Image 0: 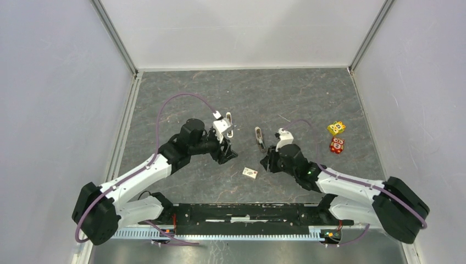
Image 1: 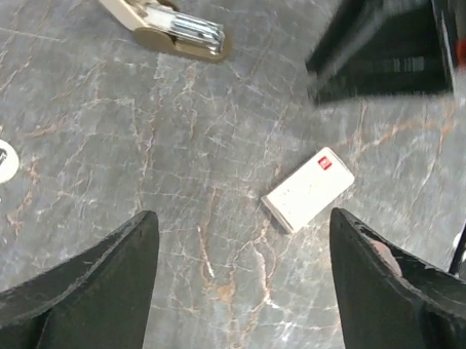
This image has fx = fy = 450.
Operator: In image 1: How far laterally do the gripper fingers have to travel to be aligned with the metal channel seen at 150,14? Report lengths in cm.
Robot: 6.0 centimeters to the left
